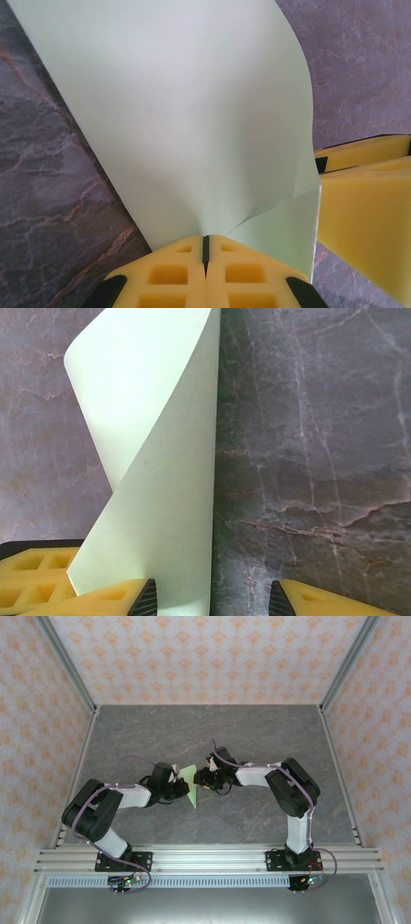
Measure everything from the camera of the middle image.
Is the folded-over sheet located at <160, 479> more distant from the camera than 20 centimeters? No
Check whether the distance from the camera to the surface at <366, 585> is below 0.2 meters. Yes
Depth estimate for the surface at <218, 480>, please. 10.2 centimeters
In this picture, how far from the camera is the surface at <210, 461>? 9.2 centimeters
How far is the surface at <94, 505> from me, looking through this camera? 17.2 centimeters
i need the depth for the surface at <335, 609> 7.0 centimeters
